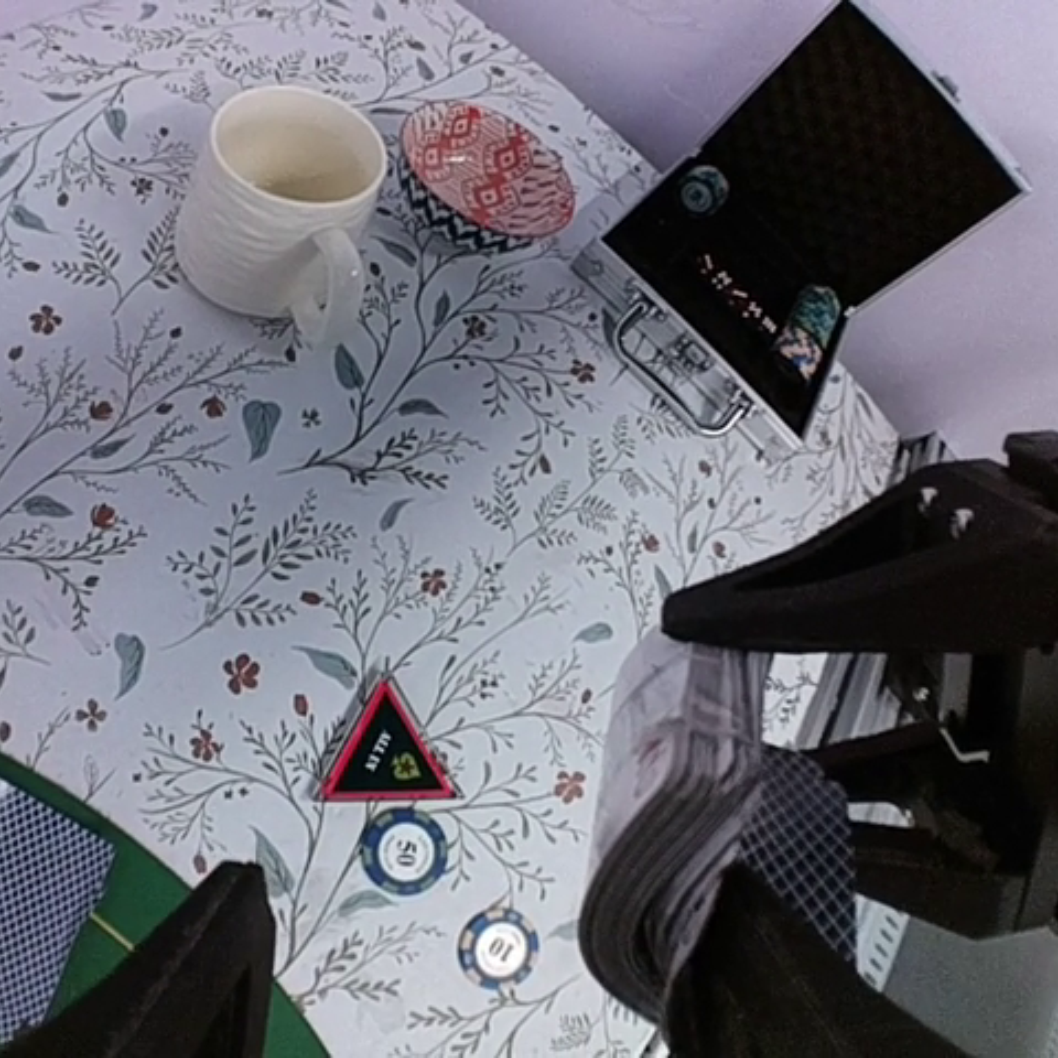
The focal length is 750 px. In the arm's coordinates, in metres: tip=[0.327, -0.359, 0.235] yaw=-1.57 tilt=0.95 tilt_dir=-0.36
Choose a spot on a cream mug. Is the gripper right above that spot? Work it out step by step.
Cream mug: pixel (292, 166)
Where the gripper would land: (242, 849)
Gap right in the picture ≈ -0.027 m, after correcting for the viewing angle (in raw pixels, the point is right of the landing spot)
Gap up in the picture ≈ 0.335 m
Picture right, in the arm's axes = (cos(yaw), sin(yaw)) = (cos(-1.57), sin(-1.57)) = (0.001, -1.000)
Picture up, in the arm's axes = (-sin(yaw), cos(yaw)) = (1.000, 0.001)
Move = gap right × picture right + gap up × picture up = -0.027 × (0.001, -1.000) + 0.335 × (1.000, 0.001) = (0.335, 0.027) m
Target = tip + move = (0.327, -0.359) + (0.335, 0.027) = (0.662, -0.332) m
Distance to move = √(0.335² + 0.027²) = 0.336 m
Lined up (within 0.02 m)? 0.336 ≥ 0.02, so no
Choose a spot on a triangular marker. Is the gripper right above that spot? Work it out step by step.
Triangular marker: pixel (384, 761)
Where the gripper would land: (242, 849)
Gap right in the picture ≈ 0.060 m
Gap up in the picture ≈ 0.042 m
Picture right, in the arm's axes = (cos(yaw), sin(yaw)) = (cos(-1.57), sin(-1.57)) = (0.001, -1.000)
Picture up, in the arm's axes = (-sin(yaw), cos(yaw)) = (1.000, 0.001)
Move = gap right × picture right + gap up × picture up = 0.060 × (0.001, -1.000) + 0.042 × (1.000, 0.001) = (0.042, -0.060) m
Target = tip + move = (0.327, -0.359) + (0.042, -0.060) = (0.369, -0.419) m
Distance to move = √(0.042² + (-0.060)²) = 0.073 m
Lined up (within 0.02 m)? 0.073 ≥ 0.02, so no
